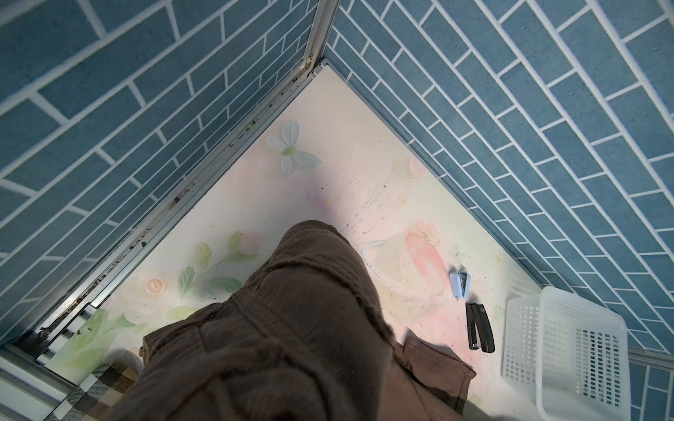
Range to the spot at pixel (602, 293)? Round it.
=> approx. 24 inches
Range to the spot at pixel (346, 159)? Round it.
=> approx. 21 inches
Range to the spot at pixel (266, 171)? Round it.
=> approx. 18 inches
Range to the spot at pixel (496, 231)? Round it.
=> approx. 27 inches
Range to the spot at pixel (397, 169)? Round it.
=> approx. 23 inches
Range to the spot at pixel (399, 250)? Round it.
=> approx. 22 inches
